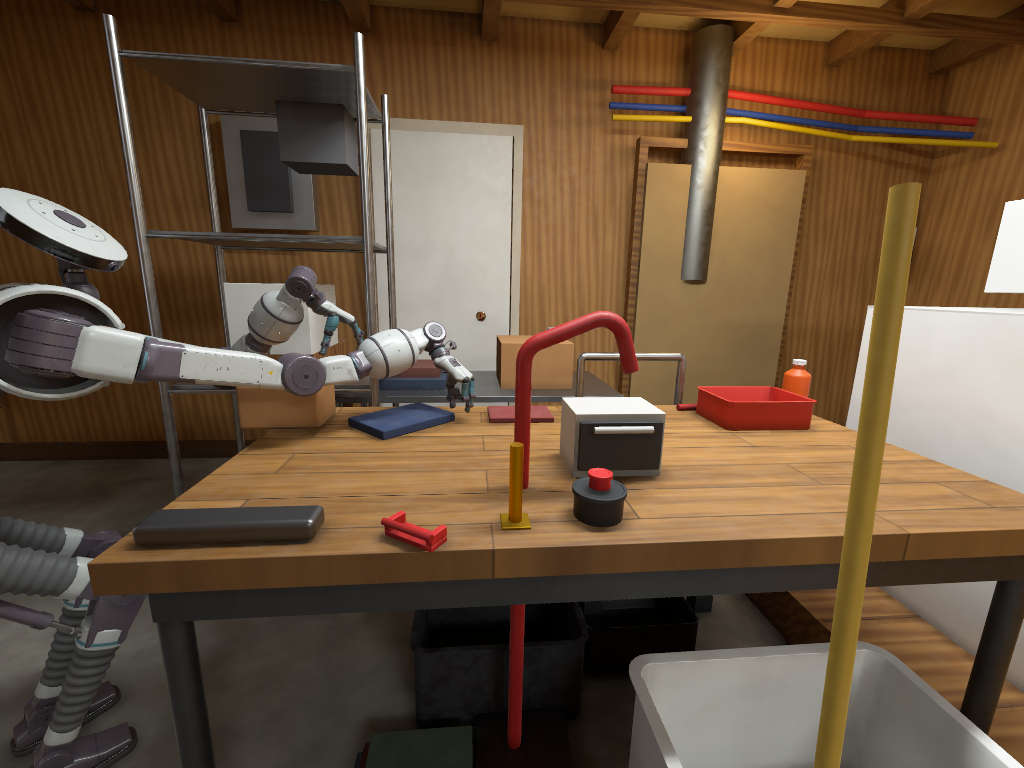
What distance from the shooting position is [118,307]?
118.96 inches

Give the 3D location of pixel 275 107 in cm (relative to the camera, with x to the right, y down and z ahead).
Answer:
(-100.3, -117.3, 189.4)

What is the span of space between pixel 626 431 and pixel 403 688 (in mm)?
1091

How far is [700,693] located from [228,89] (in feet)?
8.27

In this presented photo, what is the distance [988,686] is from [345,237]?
2.22 metres

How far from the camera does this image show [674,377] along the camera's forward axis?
3.30 m

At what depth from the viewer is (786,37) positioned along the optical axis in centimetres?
305.3

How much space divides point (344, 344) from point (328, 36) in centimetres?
209.8

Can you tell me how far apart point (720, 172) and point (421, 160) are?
1997 mm

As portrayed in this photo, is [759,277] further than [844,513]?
Yes

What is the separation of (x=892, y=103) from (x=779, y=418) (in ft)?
10.97

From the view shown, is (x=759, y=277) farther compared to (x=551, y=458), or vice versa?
(x=759, y=277)

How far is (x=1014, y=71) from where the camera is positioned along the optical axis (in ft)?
9.31

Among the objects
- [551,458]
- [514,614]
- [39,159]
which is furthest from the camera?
[39,159]

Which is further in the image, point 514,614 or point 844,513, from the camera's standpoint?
point 514,614

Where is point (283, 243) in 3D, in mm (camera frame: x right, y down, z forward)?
(-947, -582, 1850)

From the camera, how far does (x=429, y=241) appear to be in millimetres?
2981

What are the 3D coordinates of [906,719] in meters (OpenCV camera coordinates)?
(0.898, 0.764, 1.016)

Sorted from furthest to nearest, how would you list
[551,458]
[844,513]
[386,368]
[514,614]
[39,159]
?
[39,159]
[386,368]
[551,458]
[514,614]
[844,513]

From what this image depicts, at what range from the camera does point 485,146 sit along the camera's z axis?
9.480 ft

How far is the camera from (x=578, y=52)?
2959 millimetres

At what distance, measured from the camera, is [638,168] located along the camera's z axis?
3000 mm

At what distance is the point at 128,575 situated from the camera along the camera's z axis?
2.383 feet
